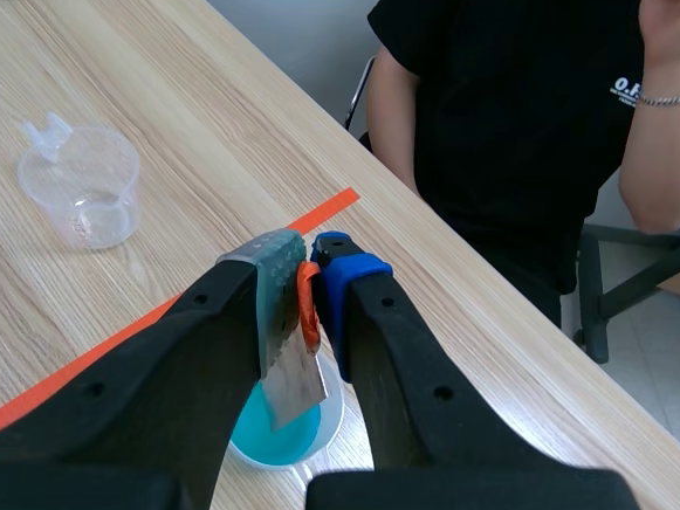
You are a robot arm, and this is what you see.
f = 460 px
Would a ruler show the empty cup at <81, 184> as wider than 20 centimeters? no
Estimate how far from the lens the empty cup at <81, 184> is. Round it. Roughly 46 centimeters from the viewpoint.
